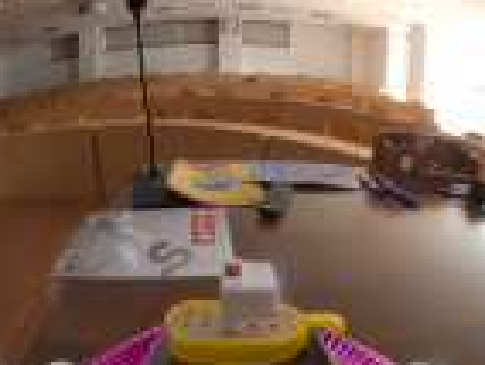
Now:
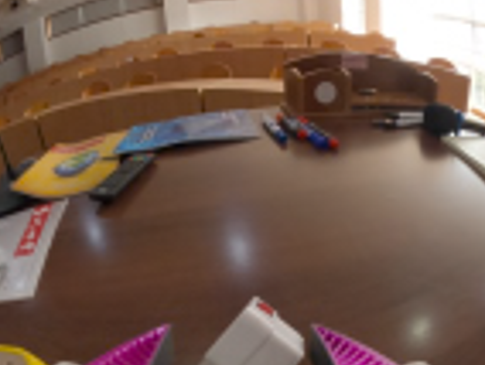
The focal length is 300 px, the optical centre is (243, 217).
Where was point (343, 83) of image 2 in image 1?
[417, 157]
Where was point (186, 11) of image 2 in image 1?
[239, 53]
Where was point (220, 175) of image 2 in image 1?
[349, 212]
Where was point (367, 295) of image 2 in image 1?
[456, 287]
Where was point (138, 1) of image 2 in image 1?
[195, 34]
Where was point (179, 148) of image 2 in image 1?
[304, 187]
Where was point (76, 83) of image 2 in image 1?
[132, 103]
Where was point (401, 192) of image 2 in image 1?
[462, 238]
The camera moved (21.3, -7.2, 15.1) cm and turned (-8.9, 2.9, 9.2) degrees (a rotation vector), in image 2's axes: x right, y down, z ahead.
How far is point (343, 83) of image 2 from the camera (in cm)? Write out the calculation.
Same point in image 1: (417, 157)
Lens distortion: too large to triangulate
Depth by eye ≈ 58.6 cm
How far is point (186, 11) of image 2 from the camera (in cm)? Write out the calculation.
Same point in image 1: (239, 53)
Lens distortion: too large to triangulate
Depth by eye ≈ 555.4 cm
